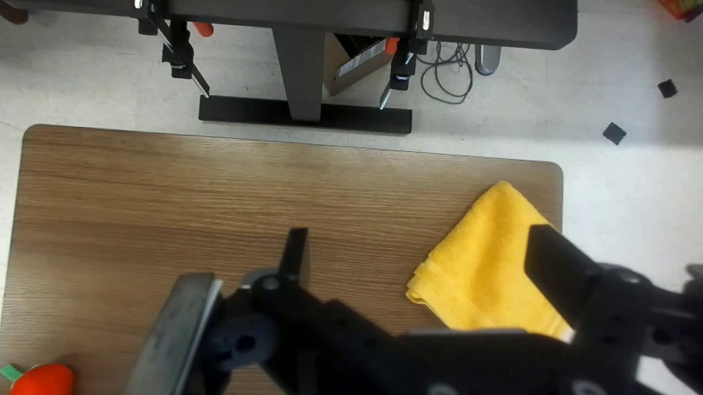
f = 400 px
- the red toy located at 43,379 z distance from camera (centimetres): 39.6
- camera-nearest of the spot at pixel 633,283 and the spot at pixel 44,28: spot at pixel 633,283
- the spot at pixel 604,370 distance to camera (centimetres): 7.5
